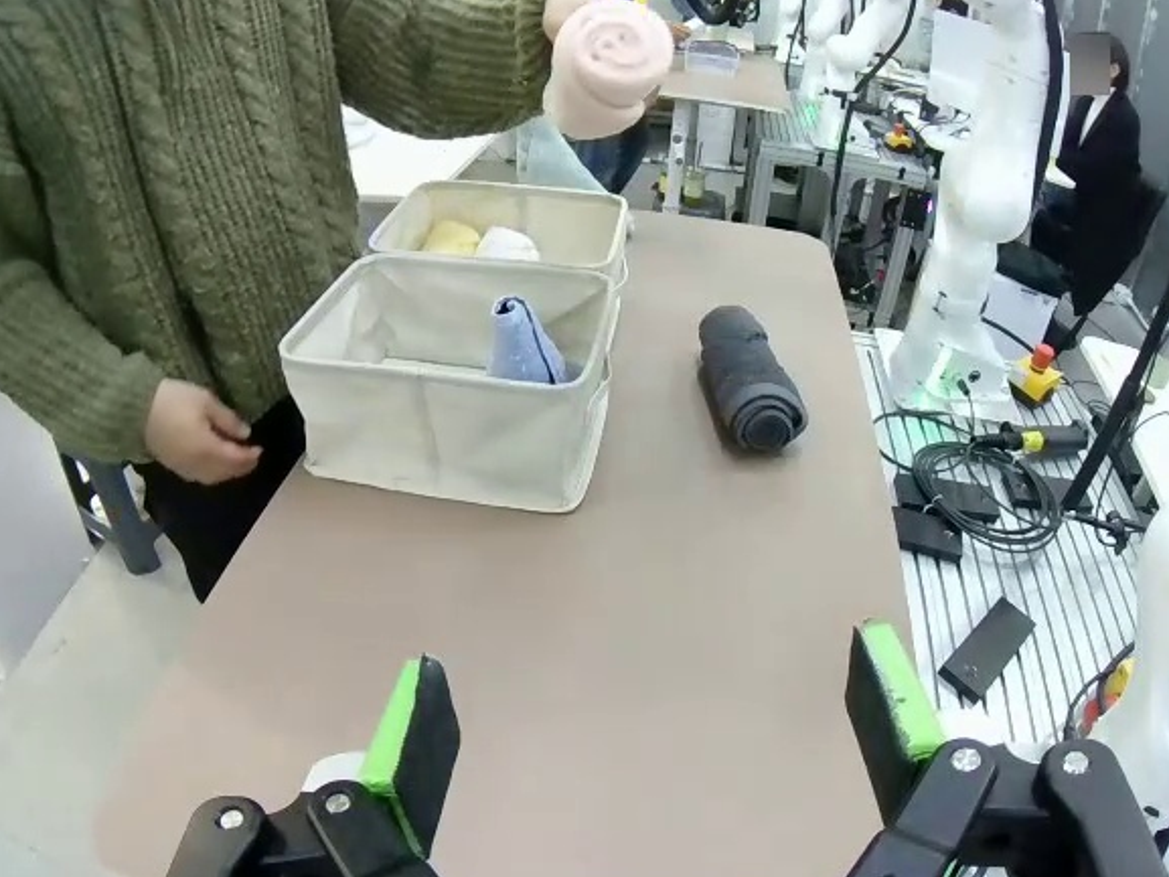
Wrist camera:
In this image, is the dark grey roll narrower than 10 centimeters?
yes
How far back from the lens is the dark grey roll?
70.1 centimeters
